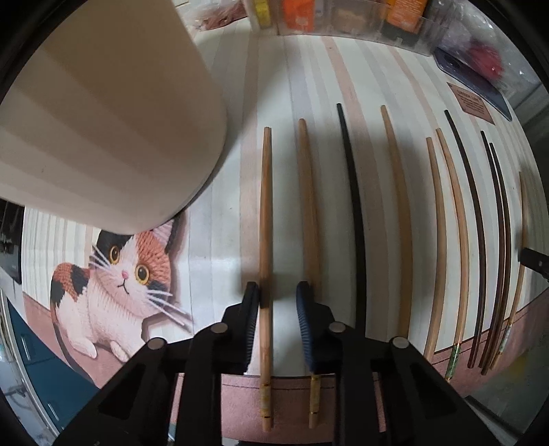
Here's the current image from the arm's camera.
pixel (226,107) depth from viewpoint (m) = 0.152
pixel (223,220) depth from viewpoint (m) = 0.139
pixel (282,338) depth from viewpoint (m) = 0.125
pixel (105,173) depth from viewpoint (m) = 0.069
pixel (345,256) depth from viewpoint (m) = 0.129
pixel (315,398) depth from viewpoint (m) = 0.115
